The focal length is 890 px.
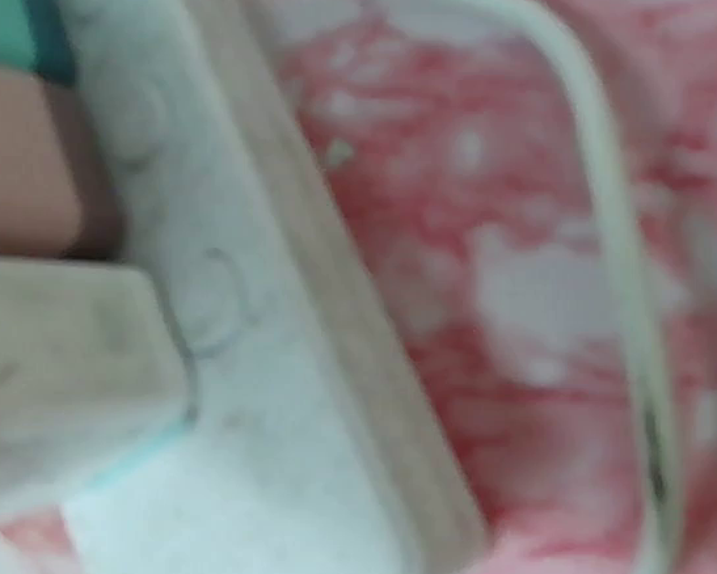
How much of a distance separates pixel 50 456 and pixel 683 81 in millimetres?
126

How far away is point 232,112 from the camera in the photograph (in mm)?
161

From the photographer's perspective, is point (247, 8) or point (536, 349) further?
point (247, 8)

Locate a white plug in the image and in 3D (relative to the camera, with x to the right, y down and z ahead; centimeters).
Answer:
[11,359], at (-5.3, 1.1, 12.6)

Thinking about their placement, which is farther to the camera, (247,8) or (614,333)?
(247,8)

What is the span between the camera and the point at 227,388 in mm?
152

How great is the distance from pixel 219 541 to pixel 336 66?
0.099 m

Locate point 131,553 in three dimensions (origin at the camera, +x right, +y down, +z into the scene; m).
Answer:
(-0.045, 0.052, 0.162)

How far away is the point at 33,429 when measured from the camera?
12.6 centimetres

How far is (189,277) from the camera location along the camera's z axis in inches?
6.24

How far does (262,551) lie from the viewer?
0.145m

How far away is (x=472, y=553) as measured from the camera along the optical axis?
0.144m

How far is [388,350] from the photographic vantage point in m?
0.157

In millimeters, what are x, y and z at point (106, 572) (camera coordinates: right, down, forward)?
(-51, 57, 166)

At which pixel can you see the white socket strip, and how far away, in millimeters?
(283,425), 145 millimeters

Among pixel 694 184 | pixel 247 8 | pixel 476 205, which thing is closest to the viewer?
pixel 694 184

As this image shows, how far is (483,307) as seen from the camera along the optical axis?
0.160 metres

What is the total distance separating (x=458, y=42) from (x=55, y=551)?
0.167 m

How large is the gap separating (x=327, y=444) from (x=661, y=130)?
78mm
